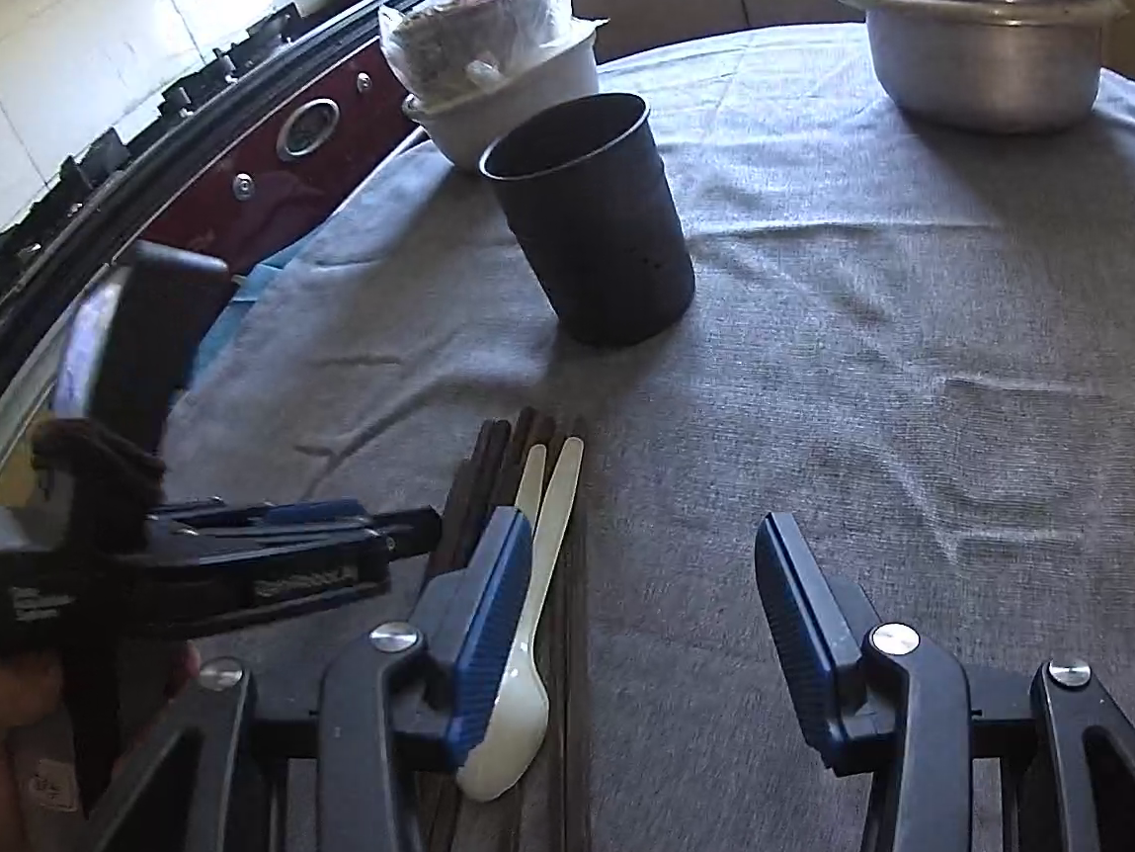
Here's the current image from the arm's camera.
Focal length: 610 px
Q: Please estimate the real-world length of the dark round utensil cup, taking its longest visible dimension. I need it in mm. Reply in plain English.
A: In the real world, the longest dimension of the dark round utensil cup is about 126 millimetres.
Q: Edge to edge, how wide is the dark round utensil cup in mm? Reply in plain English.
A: The estimated width of the dark round utensil cup is 73 millimetres.
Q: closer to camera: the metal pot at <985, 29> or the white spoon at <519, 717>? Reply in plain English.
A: Of the metal pot at <985, 29> and the white spoon at <519, 717>, the lower depth value goes to the white spoon.
